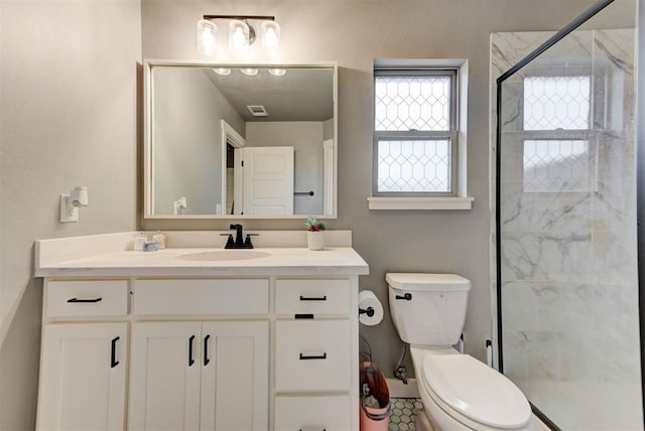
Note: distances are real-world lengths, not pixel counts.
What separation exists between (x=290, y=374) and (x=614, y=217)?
5.14ft

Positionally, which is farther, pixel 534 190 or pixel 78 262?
pixel 534 190

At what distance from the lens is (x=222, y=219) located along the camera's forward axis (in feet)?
4.95

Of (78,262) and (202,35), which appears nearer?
(78,262)

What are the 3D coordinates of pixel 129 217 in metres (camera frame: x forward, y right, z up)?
(1.41, -1.03, -0.01)

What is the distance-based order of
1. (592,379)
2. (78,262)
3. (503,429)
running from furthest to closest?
(592,379), (78,262), (503,429)

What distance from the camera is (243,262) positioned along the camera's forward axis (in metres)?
1.06

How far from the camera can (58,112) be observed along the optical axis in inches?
39.8

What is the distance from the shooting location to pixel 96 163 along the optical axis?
3.87 feet

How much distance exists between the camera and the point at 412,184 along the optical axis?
161cm

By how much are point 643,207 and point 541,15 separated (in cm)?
128

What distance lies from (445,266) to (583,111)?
3.32 ft

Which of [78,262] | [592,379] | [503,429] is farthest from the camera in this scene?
[592,379]

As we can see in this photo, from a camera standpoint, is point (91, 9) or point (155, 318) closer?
point (155, 318)

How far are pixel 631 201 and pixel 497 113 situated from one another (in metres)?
0.72

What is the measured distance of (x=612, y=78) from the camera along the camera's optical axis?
3.92 feet

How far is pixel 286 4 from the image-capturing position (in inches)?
58.7

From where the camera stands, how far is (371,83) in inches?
59.1

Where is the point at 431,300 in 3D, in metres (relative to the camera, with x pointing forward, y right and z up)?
(1.30, 0.54, -0.42)

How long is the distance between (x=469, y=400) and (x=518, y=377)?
0.79 metres

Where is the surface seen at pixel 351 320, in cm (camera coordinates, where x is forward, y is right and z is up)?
(98, 11, -39)

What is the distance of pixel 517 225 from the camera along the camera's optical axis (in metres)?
1.45

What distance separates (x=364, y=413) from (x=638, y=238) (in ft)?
3.95
